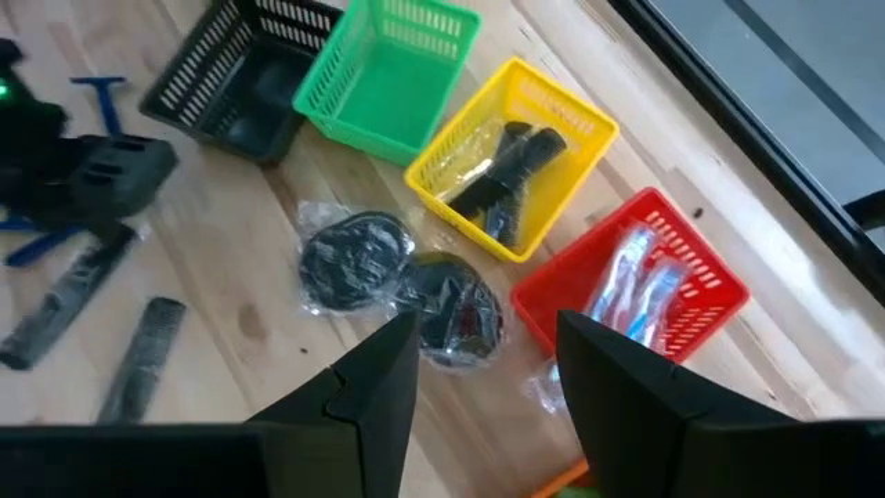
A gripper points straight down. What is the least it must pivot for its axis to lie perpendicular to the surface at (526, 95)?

76°

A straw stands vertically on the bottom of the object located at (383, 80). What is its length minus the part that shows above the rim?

5.5 cm

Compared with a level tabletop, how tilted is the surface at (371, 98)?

0°

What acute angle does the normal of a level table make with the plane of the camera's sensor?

72°

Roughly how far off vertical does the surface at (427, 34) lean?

12°

